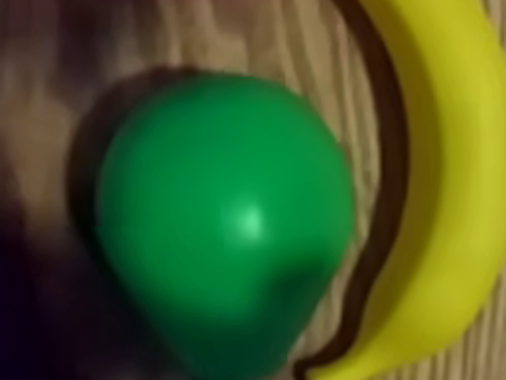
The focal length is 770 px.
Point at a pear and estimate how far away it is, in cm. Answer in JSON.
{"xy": [225, 233], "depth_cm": 17.1}
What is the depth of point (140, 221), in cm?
17.5
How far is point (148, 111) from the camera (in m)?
0.183
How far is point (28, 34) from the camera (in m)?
0.209
